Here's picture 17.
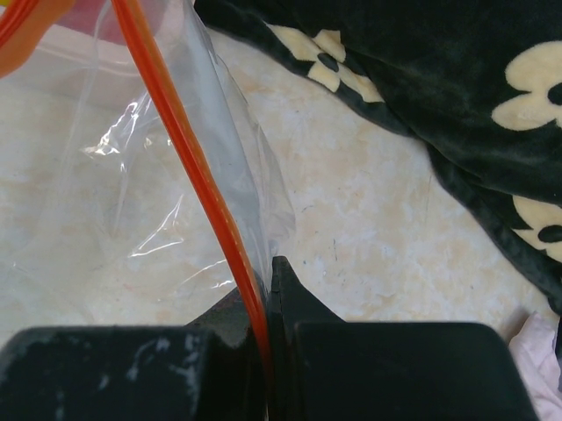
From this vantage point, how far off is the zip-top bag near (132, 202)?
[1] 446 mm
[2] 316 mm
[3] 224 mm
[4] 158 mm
2

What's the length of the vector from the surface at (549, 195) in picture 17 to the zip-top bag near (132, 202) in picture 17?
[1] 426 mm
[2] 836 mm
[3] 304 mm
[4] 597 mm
1

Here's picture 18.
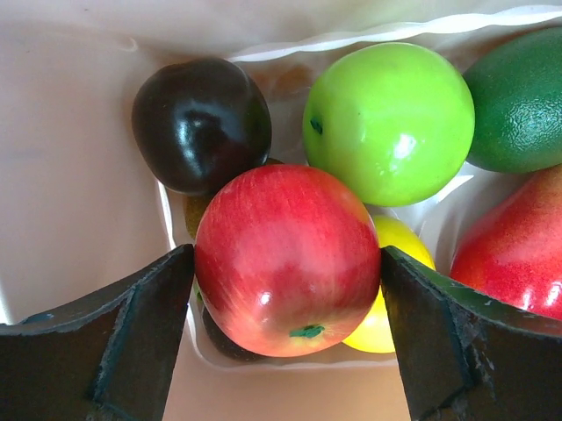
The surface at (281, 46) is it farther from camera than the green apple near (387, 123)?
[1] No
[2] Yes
2

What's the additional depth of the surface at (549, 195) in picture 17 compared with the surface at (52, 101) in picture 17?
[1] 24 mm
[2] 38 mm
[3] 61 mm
3

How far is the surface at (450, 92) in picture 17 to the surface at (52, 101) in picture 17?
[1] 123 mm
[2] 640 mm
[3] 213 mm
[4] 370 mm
4

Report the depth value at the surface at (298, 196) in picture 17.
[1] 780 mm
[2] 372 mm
2

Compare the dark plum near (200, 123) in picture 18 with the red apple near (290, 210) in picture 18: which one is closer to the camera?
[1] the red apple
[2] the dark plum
1

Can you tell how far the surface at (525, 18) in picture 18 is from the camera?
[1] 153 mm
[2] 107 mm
1

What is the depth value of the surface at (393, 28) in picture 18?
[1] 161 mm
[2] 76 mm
1

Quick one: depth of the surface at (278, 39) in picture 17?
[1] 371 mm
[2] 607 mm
1

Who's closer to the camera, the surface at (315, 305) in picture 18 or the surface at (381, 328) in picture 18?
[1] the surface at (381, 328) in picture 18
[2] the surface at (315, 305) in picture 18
2

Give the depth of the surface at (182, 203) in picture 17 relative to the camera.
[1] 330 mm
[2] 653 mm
1

